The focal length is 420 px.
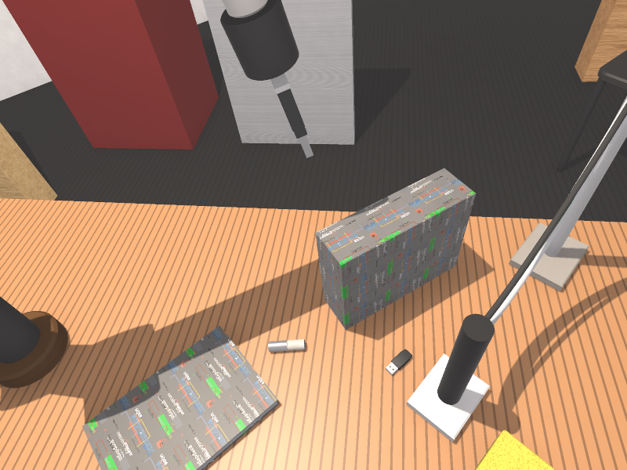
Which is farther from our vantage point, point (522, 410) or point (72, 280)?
point (72, 280)

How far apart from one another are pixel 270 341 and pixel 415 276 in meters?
0.225

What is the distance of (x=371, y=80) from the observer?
7.913 ft

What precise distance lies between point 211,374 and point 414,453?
0.893 ft

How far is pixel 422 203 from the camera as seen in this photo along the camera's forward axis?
20.72 inches

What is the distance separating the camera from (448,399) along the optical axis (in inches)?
19.47

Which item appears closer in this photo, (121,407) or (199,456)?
(199,456)

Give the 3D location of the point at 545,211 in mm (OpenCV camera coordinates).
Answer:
(926, -96, 1679)

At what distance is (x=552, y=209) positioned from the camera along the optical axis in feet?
5.514

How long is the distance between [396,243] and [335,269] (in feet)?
0.268

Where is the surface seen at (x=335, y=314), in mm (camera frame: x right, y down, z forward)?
(32, 116, 614)

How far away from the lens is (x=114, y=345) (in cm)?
61.7

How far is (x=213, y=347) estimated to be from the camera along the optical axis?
584 mm

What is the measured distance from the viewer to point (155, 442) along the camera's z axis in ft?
1.673

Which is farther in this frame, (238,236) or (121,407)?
(238,236)

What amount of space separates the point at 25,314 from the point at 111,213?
240 millimetres

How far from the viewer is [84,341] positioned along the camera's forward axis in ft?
2.055
